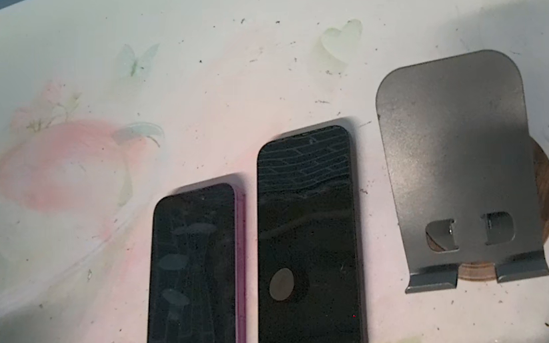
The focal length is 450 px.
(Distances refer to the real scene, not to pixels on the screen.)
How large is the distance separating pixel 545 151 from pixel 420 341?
0.429 feet

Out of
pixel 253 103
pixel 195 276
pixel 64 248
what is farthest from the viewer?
pixel 64 248

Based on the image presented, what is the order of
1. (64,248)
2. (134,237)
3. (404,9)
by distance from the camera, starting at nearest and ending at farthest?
1. (404,9)
2. (134,237)
3. (64,248)

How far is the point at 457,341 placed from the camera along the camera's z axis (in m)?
0.24

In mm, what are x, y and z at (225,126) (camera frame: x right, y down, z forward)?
(-32, -32, 381)

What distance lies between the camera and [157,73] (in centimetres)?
43.8

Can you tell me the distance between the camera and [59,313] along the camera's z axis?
1.356ft

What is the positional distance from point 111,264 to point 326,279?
0.19 meters

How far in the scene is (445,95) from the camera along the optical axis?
0.639 ft

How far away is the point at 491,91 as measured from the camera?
185mm

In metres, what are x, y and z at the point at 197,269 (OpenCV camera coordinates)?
(-0.047, 0.064, 0.344)

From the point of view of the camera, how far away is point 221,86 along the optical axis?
395mm

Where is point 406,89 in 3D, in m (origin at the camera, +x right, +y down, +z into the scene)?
(0.060, -0.035, 0.202)

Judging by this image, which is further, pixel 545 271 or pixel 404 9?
pixel 404 9

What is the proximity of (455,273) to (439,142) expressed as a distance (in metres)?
0.06

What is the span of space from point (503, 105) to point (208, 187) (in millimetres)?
228

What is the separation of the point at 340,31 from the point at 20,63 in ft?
1.12

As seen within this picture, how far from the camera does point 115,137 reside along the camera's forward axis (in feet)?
1.45

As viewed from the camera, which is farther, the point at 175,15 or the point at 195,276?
the point at 175,15

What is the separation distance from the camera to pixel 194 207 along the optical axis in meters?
0.36

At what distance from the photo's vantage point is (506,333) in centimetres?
22.5

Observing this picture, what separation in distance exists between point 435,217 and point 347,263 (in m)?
0.09
